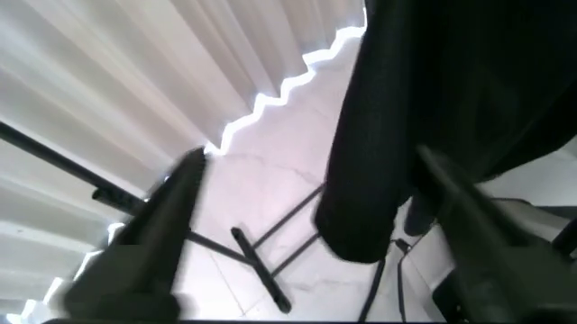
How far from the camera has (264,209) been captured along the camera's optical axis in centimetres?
126.8

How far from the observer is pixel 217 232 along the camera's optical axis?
1.280 metres

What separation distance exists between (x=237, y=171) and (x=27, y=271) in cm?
97.1

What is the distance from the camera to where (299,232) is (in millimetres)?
1182

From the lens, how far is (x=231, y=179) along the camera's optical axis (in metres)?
1.379

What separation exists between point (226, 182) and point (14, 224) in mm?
798

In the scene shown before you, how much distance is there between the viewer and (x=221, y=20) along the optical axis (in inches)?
44.11

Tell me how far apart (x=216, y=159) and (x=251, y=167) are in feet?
0.662

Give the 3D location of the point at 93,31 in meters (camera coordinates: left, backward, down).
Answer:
(0.588, -0.885, -0.398)

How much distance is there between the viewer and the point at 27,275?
48.58 inches

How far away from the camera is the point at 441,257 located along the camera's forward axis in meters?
0.736

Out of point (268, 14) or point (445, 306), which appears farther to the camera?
point (268, 14)

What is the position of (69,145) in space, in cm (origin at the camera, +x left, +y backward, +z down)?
(77.3, -103.8, -6.0)

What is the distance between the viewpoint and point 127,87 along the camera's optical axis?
3.493 ft

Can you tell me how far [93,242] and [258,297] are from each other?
82.9 cm

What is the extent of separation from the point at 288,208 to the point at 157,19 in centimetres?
85.2

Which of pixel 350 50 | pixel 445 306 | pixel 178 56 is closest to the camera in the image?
pixel 445 306

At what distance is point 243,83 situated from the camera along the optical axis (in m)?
1.387

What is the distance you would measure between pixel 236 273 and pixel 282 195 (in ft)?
1.201

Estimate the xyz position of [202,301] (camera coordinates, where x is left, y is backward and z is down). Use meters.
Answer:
(0.333, -1.160, 0.558)

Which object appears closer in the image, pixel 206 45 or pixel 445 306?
pixel 445 306

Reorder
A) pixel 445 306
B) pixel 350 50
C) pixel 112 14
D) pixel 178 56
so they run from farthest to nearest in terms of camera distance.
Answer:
pixel 350 50
pixel 178 56
pixel 112 14
pixel 445 306

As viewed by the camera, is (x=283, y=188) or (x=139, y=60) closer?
(x=139, y=60)
